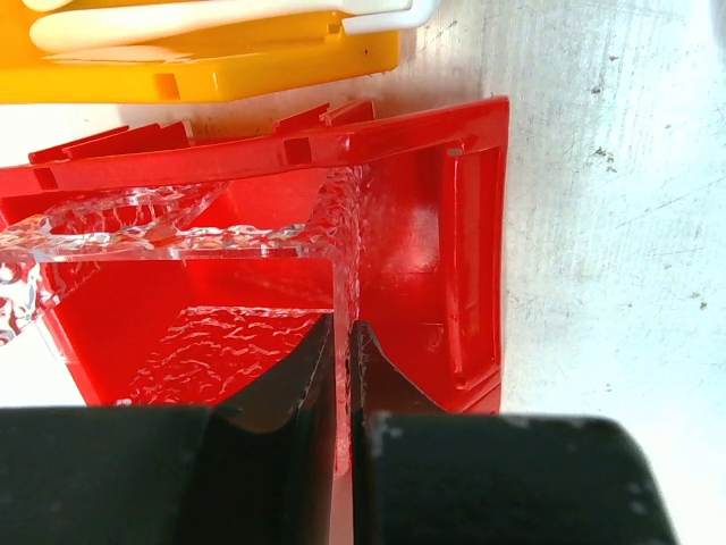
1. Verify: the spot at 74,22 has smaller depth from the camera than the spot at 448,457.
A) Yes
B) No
B) No
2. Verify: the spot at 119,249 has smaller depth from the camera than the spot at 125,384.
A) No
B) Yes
B) Yes
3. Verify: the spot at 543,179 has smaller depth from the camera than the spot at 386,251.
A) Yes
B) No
A) Yes
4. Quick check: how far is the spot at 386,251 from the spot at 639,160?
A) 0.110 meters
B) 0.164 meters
A) 0.110 meters
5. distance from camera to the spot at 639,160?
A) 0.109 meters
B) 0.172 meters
B) 0.172 meters
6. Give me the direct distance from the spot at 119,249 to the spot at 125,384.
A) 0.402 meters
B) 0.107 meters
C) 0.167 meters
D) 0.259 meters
B) 0.107 meters
